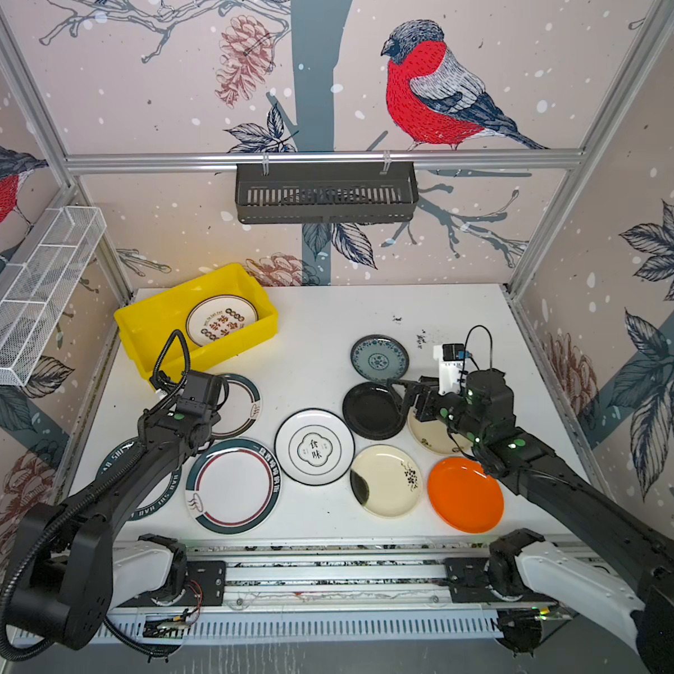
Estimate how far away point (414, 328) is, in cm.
115.5
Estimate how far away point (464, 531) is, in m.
0.796
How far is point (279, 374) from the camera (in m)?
1.062
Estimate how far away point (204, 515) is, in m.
0.818
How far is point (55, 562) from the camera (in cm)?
45.2
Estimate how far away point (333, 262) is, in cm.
123.2
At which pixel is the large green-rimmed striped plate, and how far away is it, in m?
(234, 486), 0.857 m
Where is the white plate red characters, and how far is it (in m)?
(211, 319), 1.162 m
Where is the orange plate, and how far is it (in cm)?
(470, 501), 83.4 cm
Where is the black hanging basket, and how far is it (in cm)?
(268, 192), 97.5 cm
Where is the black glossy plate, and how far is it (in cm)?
(370, 410), 96.5 cm
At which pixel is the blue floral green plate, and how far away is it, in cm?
(376, 358), 107.8 cm
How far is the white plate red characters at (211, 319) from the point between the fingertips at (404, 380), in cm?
58.7
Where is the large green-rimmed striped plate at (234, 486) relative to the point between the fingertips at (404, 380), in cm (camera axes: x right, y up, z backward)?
-34.9, -22.6, -3.2
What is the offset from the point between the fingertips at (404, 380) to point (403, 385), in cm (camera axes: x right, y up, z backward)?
-2.3, 0.3, 8.0
